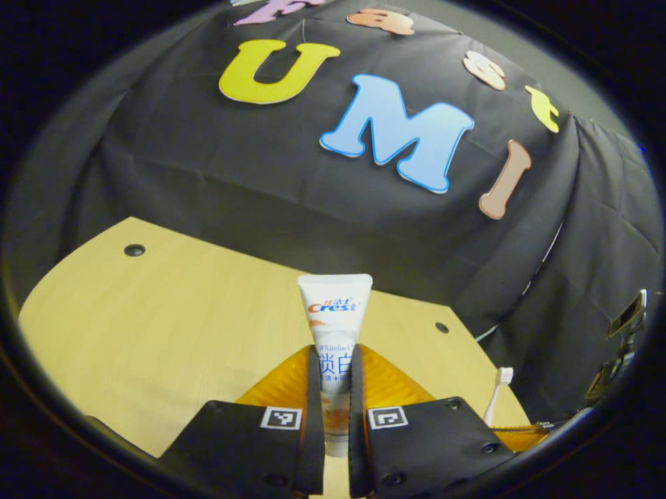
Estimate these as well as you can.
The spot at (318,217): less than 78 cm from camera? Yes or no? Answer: yes
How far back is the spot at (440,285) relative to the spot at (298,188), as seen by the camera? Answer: 16.2 cm
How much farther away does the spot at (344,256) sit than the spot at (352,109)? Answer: 20.2 cm
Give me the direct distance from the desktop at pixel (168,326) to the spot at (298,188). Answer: 46.0 cm
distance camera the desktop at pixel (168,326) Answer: 28.0 cm
